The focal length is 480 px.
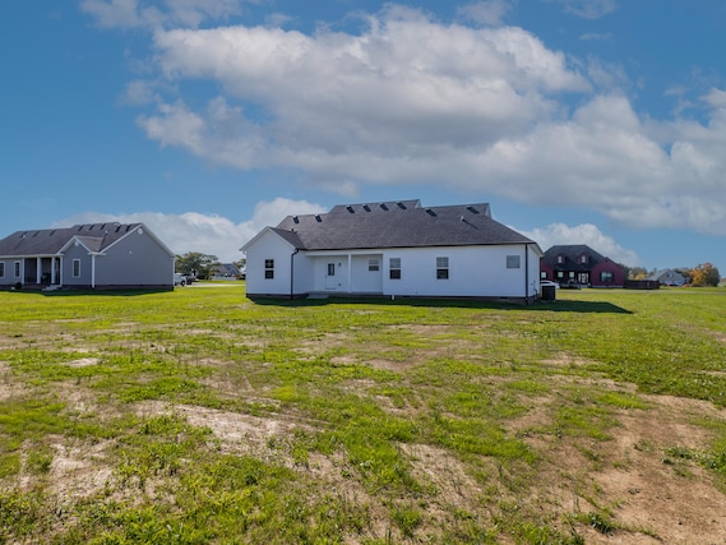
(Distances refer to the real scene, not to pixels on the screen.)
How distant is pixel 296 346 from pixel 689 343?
31.3ft

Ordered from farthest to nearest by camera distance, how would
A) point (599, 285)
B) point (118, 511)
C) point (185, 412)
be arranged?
point (599, 285)
point (185, 412)
point (118, 511)

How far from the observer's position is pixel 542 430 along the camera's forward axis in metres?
5.55

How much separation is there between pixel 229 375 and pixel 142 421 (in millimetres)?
2378

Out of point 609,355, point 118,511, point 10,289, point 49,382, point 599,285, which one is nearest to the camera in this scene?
point 118,511

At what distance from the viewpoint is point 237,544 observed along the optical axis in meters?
3.27

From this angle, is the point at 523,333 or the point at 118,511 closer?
the point at 118,511

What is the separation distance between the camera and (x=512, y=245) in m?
26.0

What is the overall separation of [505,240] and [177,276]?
42869mm

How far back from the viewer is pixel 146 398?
6393 mm

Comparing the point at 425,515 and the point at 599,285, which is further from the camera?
the point at 599,285

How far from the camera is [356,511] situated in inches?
147

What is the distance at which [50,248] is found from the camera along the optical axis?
4099cm

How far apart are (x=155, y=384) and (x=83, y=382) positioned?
1150 mm

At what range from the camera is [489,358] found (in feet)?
32.2

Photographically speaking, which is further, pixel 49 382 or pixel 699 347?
pixel 699 347

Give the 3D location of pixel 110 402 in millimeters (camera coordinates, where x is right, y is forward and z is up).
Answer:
(-3305, 6189, -1703)

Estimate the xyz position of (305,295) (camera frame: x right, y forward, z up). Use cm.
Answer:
(-366, 3049, -146)

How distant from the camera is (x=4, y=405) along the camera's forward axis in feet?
19.5

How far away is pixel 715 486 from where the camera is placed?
4.38 m

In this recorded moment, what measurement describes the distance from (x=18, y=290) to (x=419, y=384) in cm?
4435

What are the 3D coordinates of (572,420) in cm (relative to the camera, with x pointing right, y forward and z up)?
(255, 596, -181)

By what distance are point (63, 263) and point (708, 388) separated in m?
44.1
